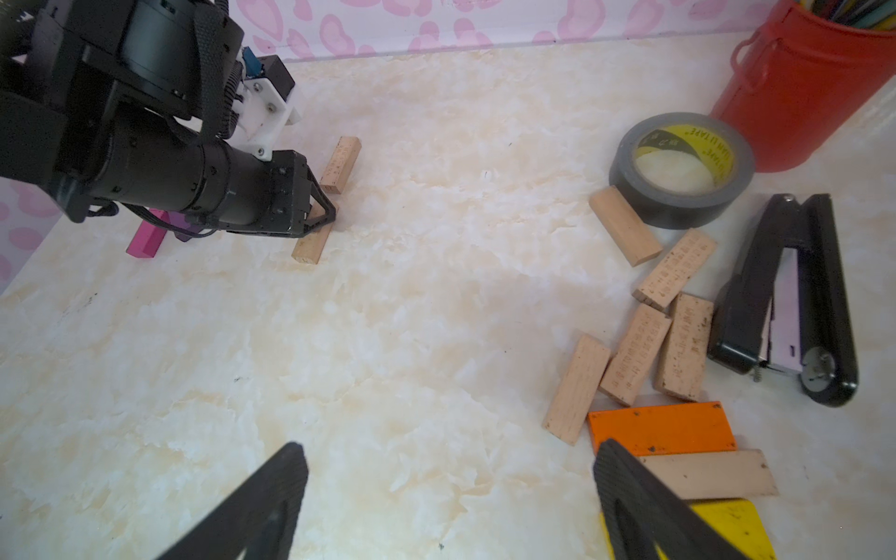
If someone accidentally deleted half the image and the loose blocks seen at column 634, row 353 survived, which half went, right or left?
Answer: left
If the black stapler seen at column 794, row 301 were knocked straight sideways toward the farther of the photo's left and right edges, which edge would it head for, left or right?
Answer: left
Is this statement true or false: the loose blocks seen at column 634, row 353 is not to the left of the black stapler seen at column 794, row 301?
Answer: false
